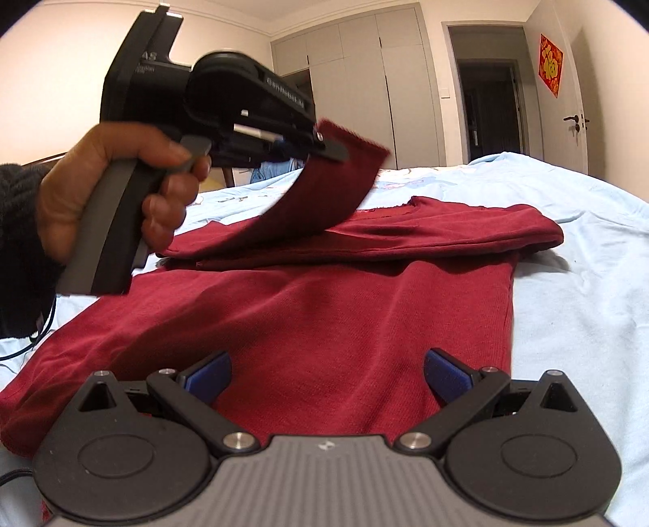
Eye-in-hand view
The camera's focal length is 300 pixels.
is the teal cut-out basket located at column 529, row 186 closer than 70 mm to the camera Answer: can't see any teal cut-out basket
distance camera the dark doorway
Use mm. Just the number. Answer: 3182
